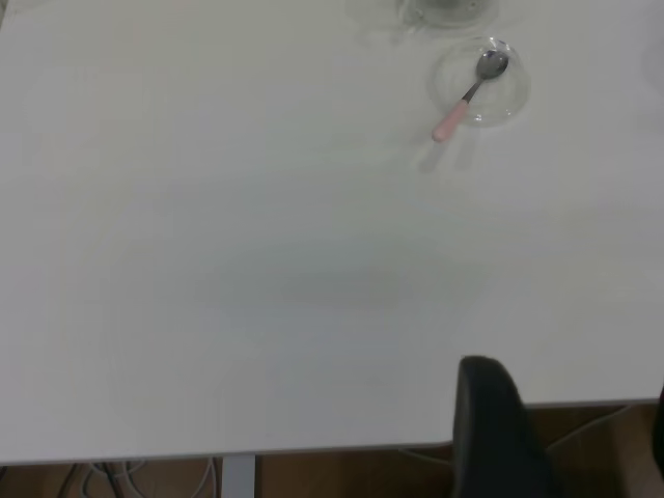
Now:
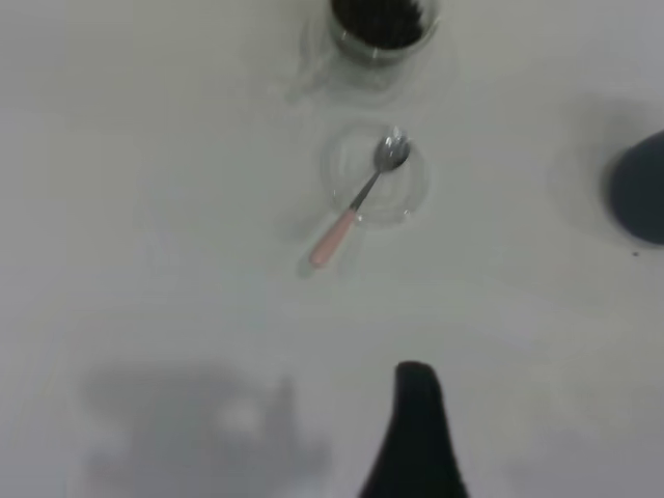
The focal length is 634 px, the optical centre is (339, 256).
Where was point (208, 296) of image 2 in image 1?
[345, 194]
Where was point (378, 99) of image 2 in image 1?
[470, 29]
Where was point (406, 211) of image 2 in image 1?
[509, 112]
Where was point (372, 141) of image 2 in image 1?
[473, 61]
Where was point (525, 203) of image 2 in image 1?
[626, 90]
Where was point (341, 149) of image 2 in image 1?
[445, 71]
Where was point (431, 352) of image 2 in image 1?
[559, 221]
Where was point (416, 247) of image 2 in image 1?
[528, 137]
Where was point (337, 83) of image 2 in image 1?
[433, 23]
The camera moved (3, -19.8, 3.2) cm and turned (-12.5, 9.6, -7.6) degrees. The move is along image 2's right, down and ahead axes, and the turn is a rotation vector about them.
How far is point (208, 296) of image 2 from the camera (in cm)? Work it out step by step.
Match in image 1: (345, 194)
Lens distortion: small
Corrected for the turn = (345, 194) rotated by (12.5, -9.6, 7.6) degrees = (254, 42)
Disparity in y = 42 - 296 = -254 px
Pixels from centre = 42 - 256 = -214 px
Depth = (focal length · move down - pixels from centre · move ahead) / disparity = (634 · (-19.8) - (-214) · 3.2) / (-254) = (-12553.2 - (-684.8)) / (-254) = -11868.4 / (-254) = 46.7 cm
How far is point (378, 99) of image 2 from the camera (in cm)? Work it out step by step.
Match in image 1: (470, 29)
Lens distortion: small
Corrected for the turn = (470, 29) rotated by (12.5, -9.6, 7.6) degrees = (411, -120)
Disparity in y = -120 - 99 = -219 px
Pixels from centre = -120 - 256 = -376 px
Depth = (focal length · move down - pixels from centre · move ahead) / disparity = (634 · (-19.8) - (-376) · 3.2) / (-219) = (-12553.2 - (-1203.2)) / (-219) = -11350 / (-219) = 51.8 cm
